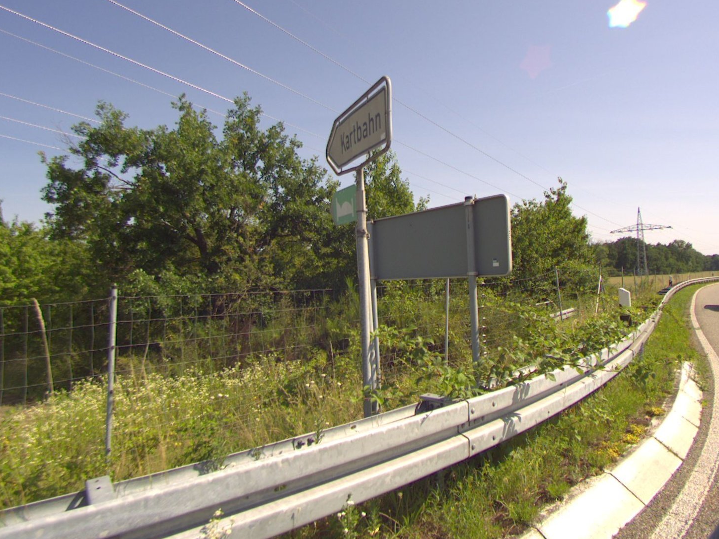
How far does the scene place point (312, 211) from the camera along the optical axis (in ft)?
43.3

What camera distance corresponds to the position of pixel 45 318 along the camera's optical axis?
46.6ft

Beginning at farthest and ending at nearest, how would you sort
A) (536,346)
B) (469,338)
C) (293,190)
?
(293,190)
(469,338)
(536,346)

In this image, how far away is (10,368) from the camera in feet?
50.3

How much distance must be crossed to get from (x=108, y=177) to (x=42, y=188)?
161 centimetres

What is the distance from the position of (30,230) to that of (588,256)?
24457mm

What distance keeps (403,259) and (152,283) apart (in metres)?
8.59

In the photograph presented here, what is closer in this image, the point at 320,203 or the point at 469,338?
the point at 469,338

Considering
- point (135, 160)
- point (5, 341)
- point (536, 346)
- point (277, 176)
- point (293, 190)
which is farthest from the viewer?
point (5, 341)

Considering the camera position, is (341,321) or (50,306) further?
(50,306)

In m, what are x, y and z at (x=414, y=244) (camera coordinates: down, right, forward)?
(-0.29, 0.65, 5.82)

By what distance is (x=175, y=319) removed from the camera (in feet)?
38.4

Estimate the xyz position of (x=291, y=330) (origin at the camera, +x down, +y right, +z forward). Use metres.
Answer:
(1.31, -1.52, 11.01)

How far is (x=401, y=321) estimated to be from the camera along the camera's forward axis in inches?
410

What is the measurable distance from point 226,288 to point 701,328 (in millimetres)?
11745

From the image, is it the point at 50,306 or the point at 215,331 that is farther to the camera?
the point at 50,306

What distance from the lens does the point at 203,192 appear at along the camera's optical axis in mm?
12775

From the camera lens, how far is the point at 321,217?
43.1 ft

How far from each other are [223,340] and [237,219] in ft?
12.7

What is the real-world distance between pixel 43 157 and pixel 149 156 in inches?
115

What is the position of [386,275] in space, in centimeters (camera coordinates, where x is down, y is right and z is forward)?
(8, 35, 631)

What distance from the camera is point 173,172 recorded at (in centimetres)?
1286

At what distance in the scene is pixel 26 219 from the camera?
1898cm
